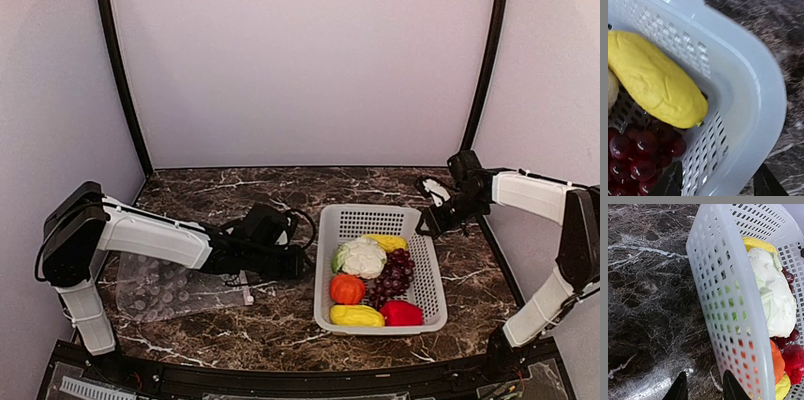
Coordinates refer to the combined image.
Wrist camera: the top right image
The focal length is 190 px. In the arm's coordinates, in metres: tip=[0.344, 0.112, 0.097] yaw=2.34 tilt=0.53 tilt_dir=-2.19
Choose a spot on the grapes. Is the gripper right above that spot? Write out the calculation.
Grapes: at (627, 156)
Going straight down, the gripper lands at: (718, 170)
Error right in the image ≈ -0.071 m
Error up in the image ≈ -0.009 m (measured parallel to the ground, though from here the point appears above the landing spot)
Image right, in the arm's axes = (cos(yaw), sin(yaw)) = (cos(2.34), sin(2.34)) = (-0.696, 0.718)
Image up, in the arm's axes = (-sin(yaw), cos(yaw)) = (-0.718, -0.696)
Move = error right × image right + error up × image up = -0.071 × (-0.696, 0.718) + (-0.009) × (-0.718, -0.696) = (0.056, -0.045) m
Target = tip + move = (0.344, 0.112) + (0.056, -0.045) = (0.400, 0.067) m
Length of the move = √(0.056² + (-0.045)²) = 0.072 m
Lined up (within 0.02 m)? 0.072 ≥ 0.02, so no
